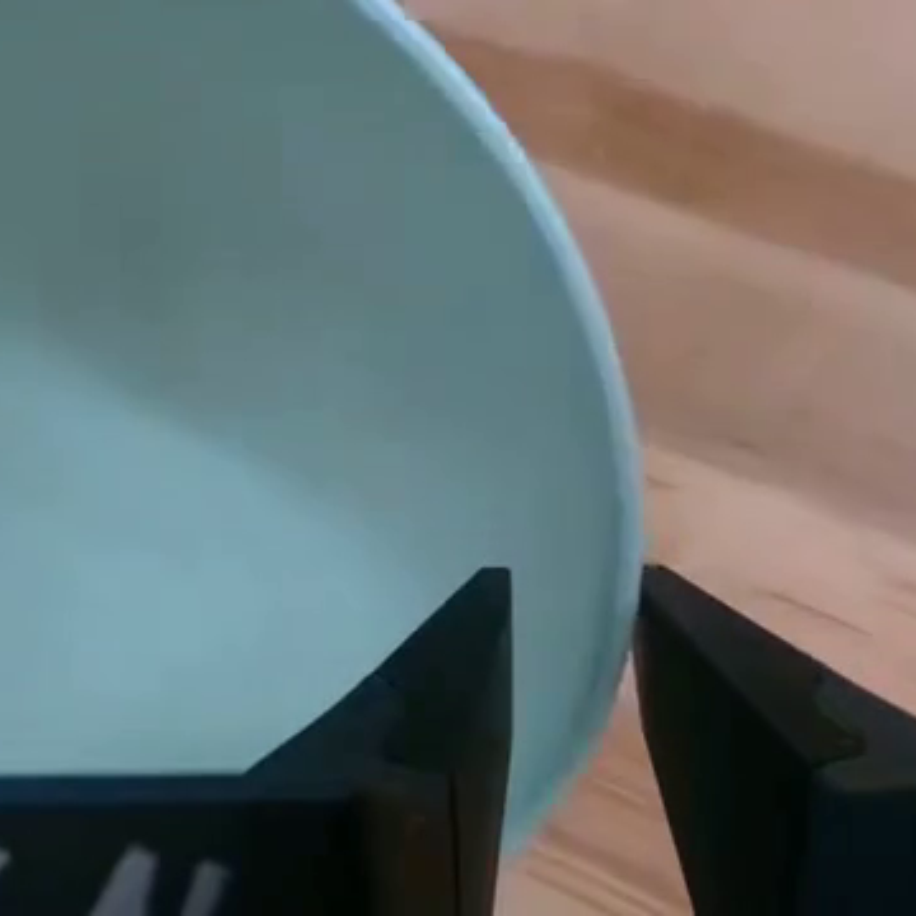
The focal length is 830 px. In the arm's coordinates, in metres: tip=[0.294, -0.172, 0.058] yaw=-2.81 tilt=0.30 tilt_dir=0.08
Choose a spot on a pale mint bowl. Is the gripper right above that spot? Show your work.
Pale mint bowl: at (148, 377)
Going straight down, the gripper lands at: (590, 582)
Error right in the image: about -0.087 m
Error up in the image: about 0.020 m
Image right, in the arm's axes = (cos(yaw), sin(yaw)) = (cos(-2.81), sin(-2.81)) = (-0.946, -0.326)
Image up, in the arm's axes = (-sin(yaw), cos(yaw)) = (0.326, -0.946)
Move = error right * image right + error up * image up = -0.087 * (-0.946, -0.326) + 0.020 * (0.326, -0.946) = (0.089, 0.009) m
New position = tip + move = (0.294, -0.172) + (0.089, 0.009) = (0.383, -0.163) m
Distance to move = sqrt(0.089^2 + 0.009^2) = 0.089 m
Lined up (within 0.02 m)? 0.089 >= 0.02, so no
